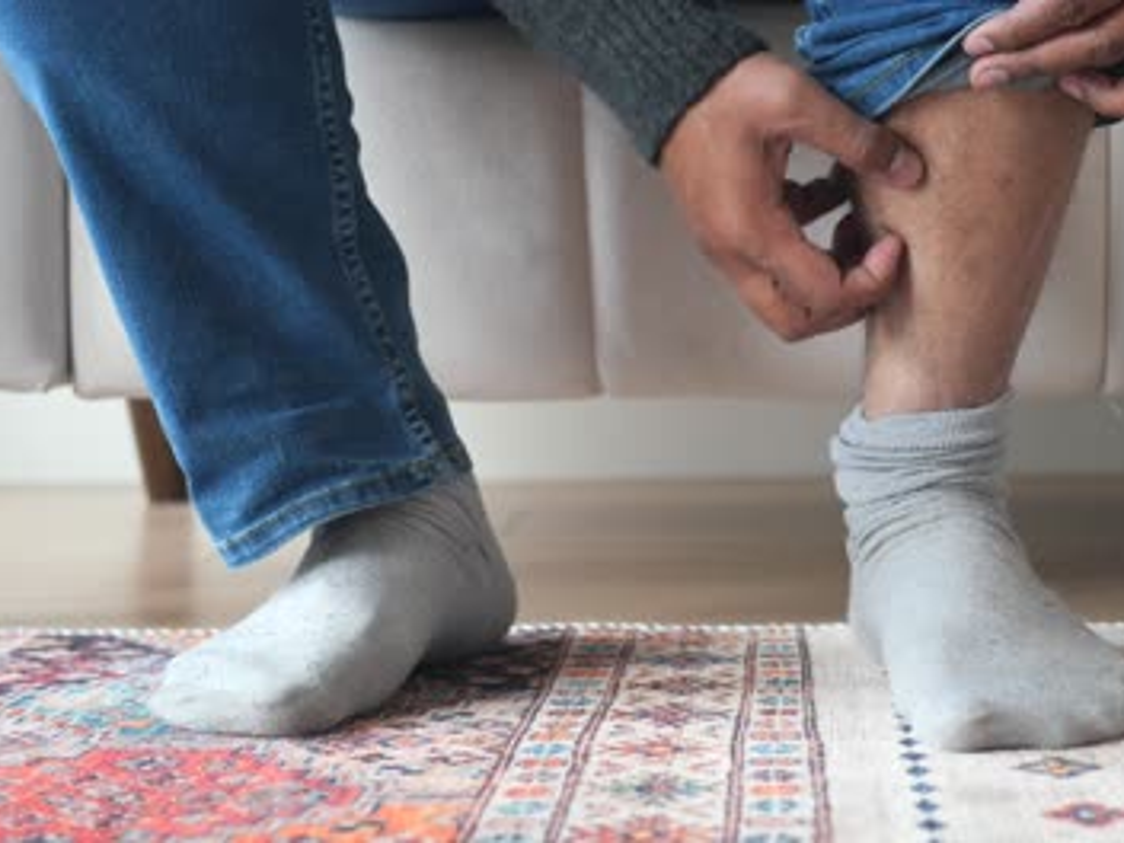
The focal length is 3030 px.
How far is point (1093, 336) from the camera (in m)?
2.01
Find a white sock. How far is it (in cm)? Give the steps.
Pixel: (352, 621)
Edges: (170, 723), (493, 538)
Size in the image = sqrt((493 - 170)^2 + (723 - 538)^2) = 372 px
Real size ≈ 19.8 cm
Depth = focal length * real size / size in the image = 3030 * 19.8 / 372 = 161.3 cm
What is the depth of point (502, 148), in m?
2.01
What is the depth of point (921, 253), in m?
1.60
